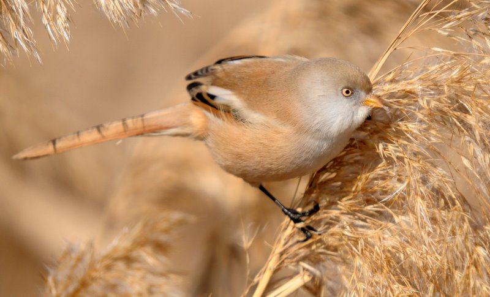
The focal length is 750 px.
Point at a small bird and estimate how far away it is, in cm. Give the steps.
Position in the image: (255, 119)
Opposite edges: (16, 156), (380, 107)
Apparent span = √((380 − 16)² + (156 − 107)²) = 367 px
Actual span ≈ 14.6 cm
Depth = focal length × actual span ÷ apparent span = 750 × 14.6 ÷ 367 = 29.8 cm
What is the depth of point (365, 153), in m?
0.284
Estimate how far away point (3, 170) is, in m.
0.407
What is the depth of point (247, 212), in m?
0.379
